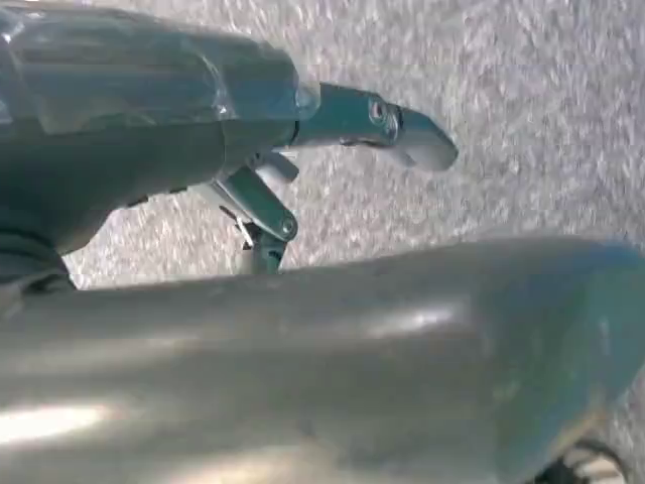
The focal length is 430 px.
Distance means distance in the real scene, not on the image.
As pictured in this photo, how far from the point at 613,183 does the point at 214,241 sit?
1.897 feet

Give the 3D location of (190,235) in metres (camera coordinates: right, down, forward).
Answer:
(-0.223, -0.011, 0.762)

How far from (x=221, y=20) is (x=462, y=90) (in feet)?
1.34

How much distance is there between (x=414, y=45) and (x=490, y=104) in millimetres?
124

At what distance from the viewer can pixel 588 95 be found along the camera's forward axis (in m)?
0.44

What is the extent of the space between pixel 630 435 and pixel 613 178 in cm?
28.4

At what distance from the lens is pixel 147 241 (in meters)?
0.82

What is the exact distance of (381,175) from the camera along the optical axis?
577mm

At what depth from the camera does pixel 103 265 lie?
88.9cm

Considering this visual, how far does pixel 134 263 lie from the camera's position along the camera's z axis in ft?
2.77

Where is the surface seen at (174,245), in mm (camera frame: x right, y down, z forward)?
(-257, 6, 784)

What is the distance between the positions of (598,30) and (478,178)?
0.646ft

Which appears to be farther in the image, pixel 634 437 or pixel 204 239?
pixel 204 239

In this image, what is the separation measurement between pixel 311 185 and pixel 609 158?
0.38 m

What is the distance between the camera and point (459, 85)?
0.51 meters

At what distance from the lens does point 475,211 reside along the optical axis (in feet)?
1.69

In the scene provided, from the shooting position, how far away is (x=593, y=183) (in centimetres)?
44.5

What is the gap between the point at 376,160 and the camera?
57.8 centimetres

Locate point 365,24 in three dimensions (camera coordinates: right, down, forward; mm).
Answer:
(57, -287, 566)

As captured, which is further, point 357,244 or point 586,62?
point 357,244
